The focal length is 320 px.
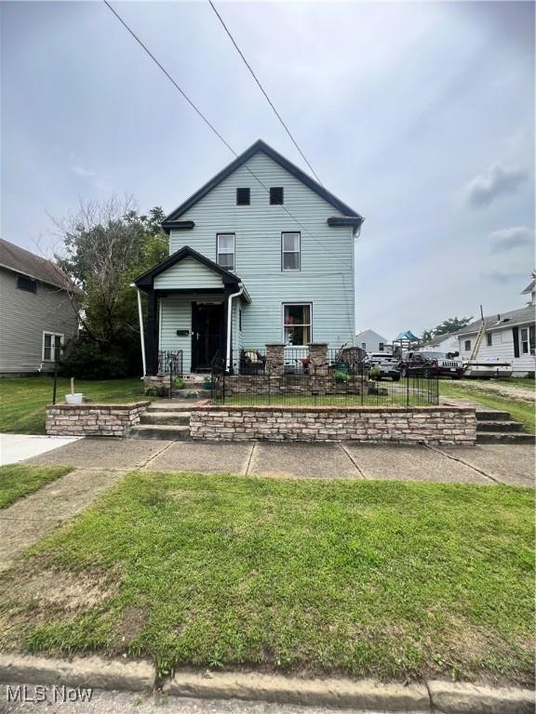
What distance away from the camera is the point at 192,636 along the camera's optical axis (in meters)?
1.74

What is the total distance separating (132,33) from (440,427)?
839 cm

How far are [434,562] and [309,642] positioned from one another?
1201 mm

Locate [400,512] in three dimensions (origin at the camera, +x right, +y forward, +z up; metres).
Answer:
(1.31, 3.14, -1.54)

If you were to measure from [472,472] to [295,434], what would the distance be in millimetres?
2777

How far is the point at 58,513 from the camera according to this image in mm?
3131

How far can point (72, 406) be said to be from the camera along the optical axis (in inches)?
249

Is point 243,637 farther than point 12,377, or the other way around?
point 12,377

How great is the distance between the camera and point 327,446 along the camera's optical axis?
5660 mm

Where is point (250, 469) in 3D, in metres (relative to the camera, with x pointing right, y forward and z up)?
(-0.24, 4.48, -1.58)

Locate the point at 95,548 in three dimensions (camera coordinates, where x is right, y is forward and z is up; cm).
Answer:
(-137, 252, -152)

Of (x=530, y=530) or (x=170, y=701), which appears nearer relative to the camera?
(x=170, y=701)

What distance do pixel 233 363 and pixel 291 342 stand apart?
10.1ft

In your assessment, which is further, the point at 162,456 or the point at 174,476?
the point at 162,456

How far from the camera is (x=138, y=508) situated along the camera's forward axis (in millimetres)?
3193

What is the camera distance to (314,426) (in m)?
5.92

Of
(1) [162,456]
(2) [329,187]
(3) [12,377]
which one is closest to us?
(1) [162,456]

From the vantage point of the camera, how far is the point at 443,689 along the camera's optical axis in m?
1.54

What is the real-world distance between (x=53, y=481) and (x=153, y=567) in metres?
2.50

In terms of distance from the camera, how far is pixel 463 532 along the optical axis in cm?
280

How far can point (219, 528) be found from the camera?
2811 millimetres

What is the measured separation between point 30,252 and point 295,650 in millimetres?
25557

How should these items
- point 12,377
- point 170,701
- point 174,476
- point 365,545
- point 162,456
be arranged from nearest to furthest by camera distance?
point 170,701 → point 365,545 → point 174,476 → point 162,456 → point 12,377
